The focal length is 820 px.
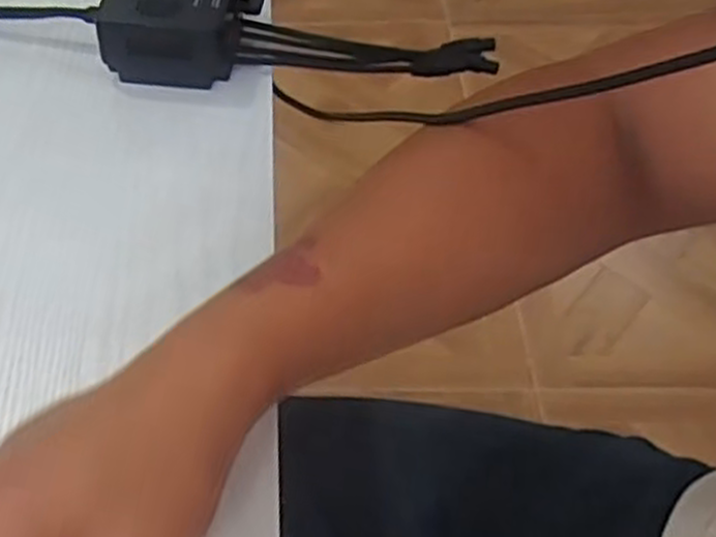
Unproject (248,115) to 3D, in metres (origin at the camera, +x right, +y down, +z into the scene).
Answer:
(-0.066, -0.092, 0.480)

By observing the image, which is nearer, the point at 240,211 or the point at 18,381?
the point at 18,381

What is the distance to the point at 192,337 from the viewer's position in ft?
1.02

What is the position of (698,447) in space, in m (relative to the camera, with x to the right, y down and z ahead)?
(0.447, 0.235, 1.228)

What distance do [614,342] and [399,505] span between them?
0.83 metres

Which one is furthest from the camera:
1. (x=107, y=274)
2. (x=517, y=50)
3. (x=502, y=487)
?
(x=517, y=50)

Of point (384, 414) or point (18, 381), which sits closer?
point (18, 381)

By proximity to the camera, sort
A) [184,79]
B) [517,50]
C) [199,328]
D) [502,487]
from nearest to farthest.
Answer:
[199,328] < [184,79] < [502,487] < [517,50]

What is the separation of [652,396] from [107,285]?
970 mm

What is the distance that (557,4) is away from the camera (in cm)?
170.9

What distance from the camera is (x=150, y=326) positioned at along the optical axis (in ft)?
1.32

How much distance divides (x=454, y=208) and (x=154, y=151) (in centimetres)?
19.5

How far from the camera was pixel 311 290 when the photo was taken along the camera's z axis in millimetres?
327

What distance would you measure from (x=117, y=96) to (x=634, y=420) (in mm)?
943

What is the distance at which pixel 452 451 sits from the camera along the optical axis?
0.55 m

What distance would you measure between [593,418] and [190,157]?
90.7 cm

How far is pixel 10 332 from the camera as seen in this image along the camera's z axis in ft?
1.28

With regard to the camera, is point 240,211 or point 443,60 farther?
point 443,60

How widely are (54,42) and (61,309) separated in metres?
0.20

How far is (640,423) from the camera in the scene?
121.4 centimetres

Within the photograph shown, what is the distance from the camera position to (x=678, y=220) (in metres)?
0.41

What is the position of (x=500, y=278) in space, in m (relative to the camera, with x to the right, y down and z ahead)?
(0.062, 0.003, 0.392)

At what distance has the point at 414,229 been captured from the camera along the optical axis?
35.7 centimetres
